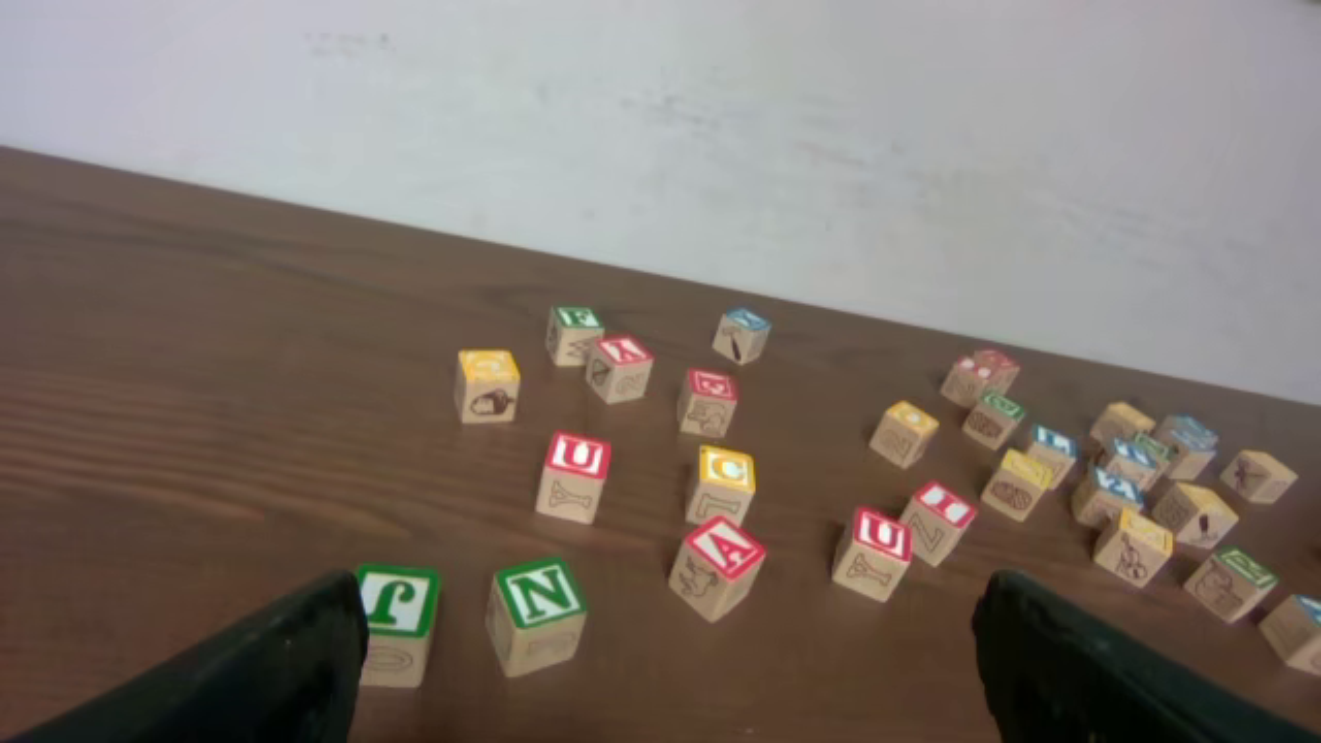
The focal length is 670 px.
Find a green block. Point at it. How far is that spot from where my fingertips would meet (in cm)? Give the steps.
Where the fingertips would meet: at (659, 609), depth ~ 9.5 cm
Green block: at (539, 587), depth ~ 26.0 cm
Ahead = object depth - fingertip depth = 26.0 - 9.5 = 16.5 cm
Right of the fingertips ~ -4.8 cm
Down from the fingertips ~ 5.0 cm
Distance = sqrt(ahead**2 + right**2 + down**2) = sqrt(16.5**2 + (-4.8)**2 + 5.0**2) = 17.9 cm
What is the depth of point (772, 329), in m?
0.587
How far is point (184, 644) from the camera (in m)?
0.237
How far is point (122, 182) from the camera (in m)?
0.515
